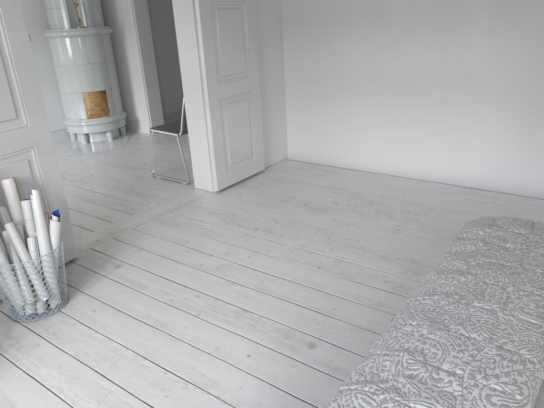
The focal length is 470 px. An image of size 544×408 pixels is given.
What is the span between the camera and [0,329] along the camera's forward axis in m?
2.35

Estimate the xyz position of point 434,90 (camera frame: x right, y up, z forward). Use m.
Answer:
(1.30, 0.89, 3.76)

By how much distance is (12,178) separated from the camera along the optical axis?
2435mm

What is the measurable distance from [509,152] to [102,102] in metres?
4.50

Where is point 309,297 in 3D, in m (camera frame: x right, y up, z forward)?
(0.20, -0.50, 2.46)

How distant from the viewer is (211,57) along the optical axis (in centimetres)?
362

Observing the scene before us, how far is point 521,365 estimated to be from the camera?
1.09m

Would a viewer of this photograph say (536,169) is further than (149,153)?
No

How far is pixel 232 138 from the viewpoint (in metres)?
3.99

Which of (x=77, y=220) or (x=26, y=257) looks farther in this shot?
(x=77, y=220)

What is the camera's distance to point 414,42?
12.2 ft

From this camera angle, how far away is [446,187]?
3.83 metres

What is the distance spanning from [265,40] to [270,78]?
340 mm

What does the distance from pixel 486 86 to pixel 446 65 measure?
0.34 meters

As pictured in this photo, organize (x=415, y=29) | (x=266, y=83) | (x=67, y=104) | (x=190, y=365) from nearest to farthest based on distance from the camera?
(x=190, y=365) → (x=415, y=29) → (x=266, y=83) → (x=67, y=104)

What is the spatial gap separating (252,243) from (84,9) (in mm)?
3988

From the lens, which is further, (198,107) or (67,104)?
(67,104)

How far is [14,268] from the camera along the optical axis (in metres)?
2.37

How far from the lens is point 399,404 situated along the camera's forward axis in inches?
39.6

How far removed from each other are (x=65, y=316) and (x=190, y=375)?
0.86m

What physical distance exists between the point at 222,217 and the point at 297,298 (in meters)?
1.23

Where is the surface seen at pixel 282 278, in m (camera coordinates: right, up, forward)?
(0.06, -0.43, 2.67)

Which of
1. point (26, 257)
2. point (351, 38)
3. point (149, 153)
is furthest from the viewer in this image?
point (149, 153)
